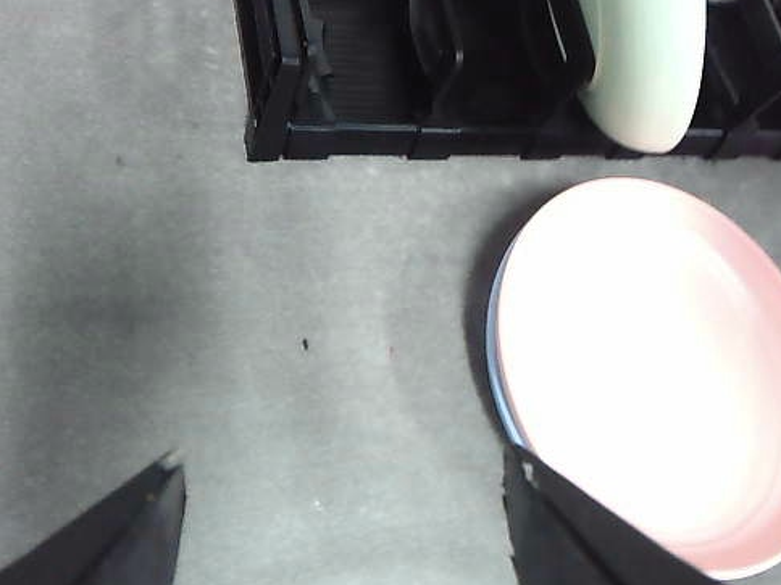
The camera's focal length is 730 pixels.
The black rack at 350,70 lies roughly 30 centimetres from the fingertips.
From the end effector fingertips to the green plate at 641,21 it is 26 centimetres.
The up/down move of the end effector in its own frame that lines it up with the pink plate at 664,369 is 10 centimetres down.
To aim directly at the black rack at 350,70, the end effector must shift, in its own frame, up.
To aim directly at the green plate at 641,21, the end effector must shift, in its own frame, up.
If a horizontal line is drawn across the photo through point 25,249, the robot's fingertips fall below it.
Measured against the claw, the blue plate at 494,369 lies right.
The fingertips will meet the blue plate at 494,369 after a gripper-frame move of 7 centimetres right, 8 centimetres down and 20 centimetres forward.
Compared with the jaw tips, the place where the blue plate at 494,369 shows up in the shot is higher.
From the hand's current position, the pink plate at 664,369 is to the right.
